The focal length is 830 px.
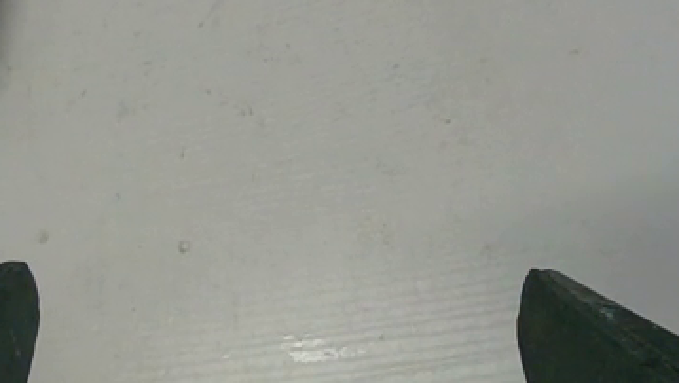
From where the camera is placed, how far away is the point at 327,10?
0.389 metres

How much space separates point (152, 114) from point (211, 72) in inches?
1.41

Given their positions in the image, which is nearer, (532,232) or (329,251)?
(532,232)

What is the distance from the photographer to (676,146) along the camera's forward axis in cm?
32.3

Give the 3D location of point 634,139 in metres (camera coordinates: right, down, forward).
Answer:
(0.115, -0.020, 0.328)

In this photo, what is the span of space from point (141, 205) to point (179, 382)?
0.282 feet

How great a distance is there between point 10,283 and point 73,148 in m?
0.290

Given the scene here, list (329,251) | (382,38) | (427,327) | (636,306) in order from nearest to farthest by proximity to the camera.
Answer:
(636,306) → (427,327) → (329,251) → (382,38)

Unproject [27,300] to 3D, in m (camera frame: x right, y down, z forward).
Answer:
(-0.055, 0.019, 0.142)

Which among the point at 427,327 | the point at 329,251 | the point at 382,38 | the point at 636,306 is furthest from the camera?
the point at 382,38

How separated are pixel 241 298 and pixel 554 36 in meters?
0.174

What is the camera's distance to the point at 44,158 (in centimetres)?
41.2

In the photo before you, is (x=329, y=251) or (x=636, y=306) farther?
(x=329, y=251)

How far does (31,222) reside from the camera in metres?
0.402

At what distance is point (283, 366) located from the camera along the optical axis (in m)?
0.341

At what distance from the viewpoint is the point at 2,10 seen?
1.489 ft

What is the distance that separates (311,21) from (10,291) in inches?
10.98

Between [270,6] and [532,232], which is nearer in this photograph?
[532,232]

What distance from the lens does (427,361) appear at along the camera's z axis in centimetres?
32.5

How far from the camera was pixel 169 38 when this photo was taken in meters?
0.411

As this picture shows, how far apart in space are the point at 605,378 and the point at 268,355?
0.809ft

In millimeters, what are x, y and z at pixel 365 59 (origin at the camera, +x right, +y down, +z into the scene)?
(11, -60, 375)

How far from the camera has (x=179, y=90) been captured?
1.312 ft
